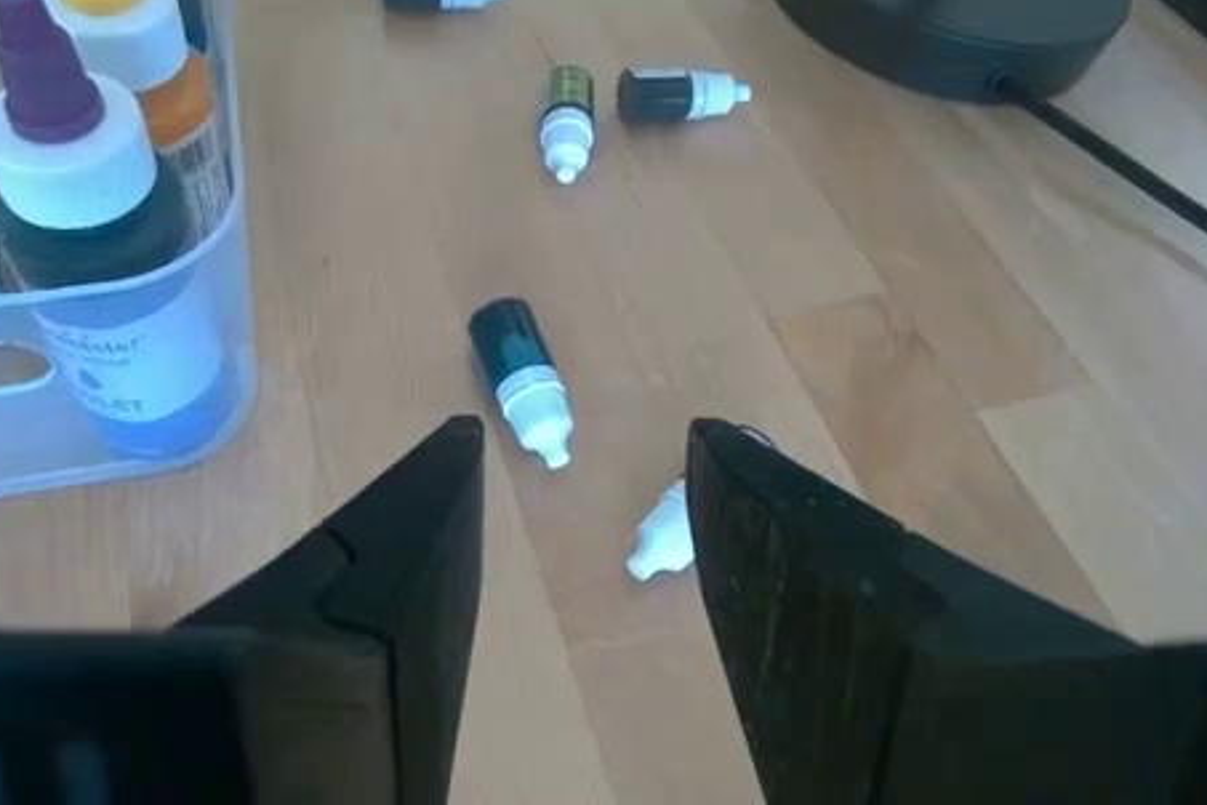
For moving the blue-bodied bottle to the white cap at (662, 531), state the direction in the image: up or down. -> Down.
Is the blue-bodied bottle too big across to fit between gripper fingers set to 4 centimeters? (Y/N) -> N.
